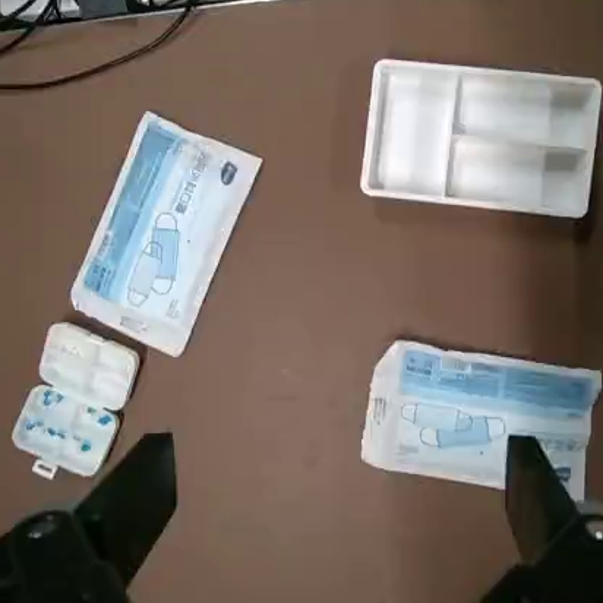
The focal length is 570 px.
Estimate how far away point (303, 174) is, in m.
0.638
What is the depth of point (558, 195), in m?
0.609
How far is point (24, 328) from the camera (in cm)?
66.7
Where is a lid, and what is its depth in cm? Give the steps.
Pixel: (90, 368)
Edge pixels: (44, 349), (130, 386)
Span in pixels = √((130 - 44)² + (386 - 349)²) = 94 px
Actual span ≈ 11.2 cm
Depth = focal length · actual span / span in pixels = 570 · 11.2 / 94 = 67.9 cm
